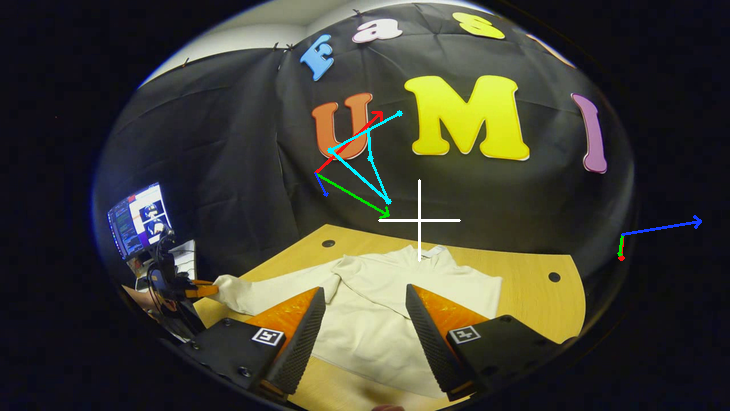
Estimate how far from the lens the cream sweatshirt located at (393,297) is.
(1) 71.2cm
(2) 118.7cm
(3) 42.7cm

(3) 42.7cm

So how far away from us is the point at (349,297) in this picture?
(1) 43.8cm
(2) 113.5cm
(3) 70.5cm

(1) 43.8cm

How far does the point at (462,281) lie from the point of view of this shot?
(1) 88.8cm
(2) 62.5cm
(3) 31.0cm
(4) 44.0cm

(4) 44.0cm

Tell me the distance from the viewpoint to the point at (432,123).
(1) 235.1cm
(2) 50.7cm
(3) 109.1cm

(2) 50.7cm

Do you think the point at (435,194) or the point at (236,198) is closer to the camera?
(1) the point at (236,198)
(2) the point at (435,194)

(2) the point at (435,194)

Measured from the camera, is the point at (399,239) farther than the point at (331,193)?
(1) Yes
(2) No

(2) No

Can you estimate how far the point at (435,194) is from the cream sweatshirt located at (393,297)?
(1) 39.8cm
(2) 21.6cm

(1) 39.8cm

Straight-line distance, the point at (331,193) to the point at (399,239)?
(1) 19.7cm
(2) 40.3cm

(2) 40.3cm

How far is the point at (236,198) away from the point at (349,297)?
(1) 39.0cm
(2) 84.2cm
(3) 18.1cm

(2) 84.2cm

